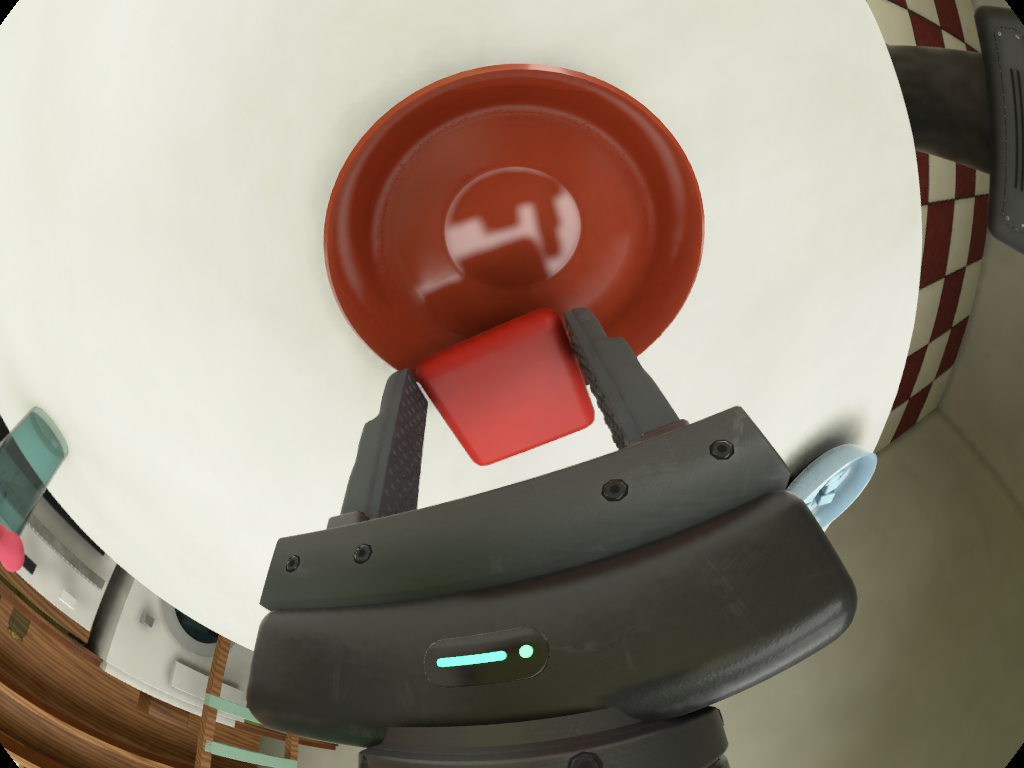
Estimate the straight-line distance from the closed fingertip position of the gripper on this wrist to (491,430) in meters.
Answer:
0.034

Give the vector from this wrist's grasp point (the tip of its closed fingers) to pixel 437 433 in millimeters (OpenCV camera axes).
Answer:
(-39, 41, 80)

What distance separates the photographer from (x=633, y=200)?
0.138m

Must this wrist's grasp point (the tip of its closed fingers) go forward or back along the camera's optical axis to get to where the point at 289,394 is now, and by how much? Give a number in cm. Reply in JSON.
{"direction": "forward", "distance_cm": 5.1}

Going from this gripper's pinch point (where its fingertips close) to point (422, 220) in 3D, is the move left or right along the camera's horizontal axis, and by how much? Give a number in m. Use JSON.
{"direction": "left", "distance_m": 0.029}

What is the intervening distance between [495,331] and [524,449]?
0.061 metres

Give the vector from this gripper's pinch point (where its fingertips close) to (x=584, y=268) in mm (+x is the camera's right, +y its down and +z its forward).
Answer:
(42, -44, 14)

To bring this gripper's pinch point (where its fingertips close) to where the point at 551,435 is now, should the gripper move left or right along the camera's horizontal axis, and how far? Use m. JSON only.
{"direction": "right", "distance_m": 0.027}

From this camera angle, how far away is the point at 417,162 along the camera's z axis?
12.1cm

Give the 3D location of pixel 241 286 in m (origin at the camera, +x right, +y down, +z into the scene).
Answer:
(-0.147, -0.053, 0.163)

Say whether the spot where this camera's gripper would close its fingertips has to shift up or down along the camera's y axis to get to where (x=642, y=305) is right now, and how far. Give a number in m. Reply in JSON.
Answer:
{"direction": "up", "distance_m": 0.026}

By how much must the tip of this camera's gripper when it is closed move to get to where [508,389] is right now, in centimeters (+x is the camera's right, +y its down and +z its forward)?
(0.7, 1.2, 0.3)

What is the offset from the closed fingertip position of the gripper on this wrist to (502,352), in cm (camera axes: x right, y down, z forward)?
(0.5, -0.2, -0.7)

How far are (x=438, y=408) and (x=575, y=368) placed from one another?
6.1 centimetres

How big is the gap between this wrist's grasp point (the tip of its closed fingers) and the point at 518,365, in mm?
12

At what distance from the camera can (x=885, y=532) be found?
1.361 m

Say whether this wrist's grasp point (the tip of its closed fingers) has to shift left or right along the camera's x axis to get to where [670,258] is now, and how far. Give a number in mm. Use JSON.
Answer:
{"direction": "right", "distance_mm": 75}

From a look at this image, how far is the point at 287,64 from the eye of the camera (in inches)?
4.13

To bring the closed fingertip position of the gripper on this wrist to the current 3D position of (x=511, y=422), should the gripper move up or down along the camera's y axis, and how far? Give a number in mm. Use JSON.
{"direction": "down", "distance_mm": 27}

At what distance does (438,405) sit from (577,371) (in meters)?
0.061
